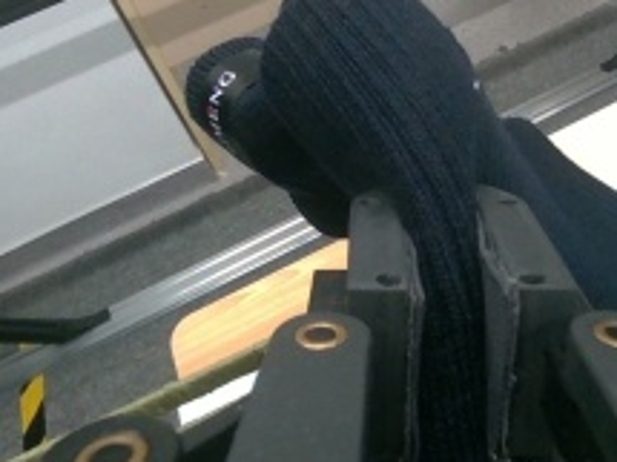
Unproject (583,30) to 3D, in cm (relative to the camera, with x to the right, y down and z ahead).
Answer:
(75.4, -55.0, 161.4)

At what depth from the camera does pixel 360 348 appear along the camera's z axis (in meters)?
0.068

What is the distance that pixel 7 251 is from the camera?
1.560m

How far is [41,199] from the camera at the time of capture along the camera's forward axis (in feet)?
4.945

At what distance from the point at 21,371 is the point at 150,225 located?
16.96 inches

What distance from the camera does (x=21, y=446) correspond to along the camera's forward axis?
129.6 centimetres

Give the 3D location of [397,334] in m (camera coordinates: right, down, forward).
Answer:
(0.011, 0.013, 0.079)

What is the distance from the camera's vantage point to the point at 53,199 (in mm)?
1520

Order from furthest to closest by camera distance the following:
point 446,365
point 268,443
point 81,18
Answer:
point 81,18, point 446,365, point 268,443

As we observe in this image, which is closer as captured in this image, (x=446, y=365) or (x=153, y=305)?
(x=446, y=365)

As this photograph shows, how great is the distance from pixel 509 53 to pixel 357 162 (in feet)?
5.556

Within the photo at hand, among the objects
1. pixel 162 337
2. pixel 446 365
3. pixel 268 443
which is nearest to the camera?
pixel 268 443

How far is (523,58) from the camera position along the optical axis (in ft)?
5.292

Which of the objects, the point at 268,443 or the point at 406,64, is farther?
the point at 406,64

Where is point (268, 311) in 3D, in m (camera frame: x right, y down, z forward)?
(-0.034, 0.071, 0.566)

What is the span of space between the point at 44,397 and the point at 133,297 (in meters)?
0.267

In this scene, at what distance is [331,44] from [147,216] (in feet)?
5.142

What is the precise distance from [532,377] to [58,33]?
1.372 metres

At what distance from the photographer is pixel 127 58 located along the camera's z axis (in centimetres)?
135.8

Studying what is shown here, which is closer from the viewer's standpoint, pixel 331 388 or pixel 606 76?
pixel 331 388

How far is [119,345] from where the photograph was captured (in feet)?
4.555

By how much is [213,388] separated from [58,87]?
113.8 cm

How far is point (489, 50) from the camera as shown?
1679 millimetres
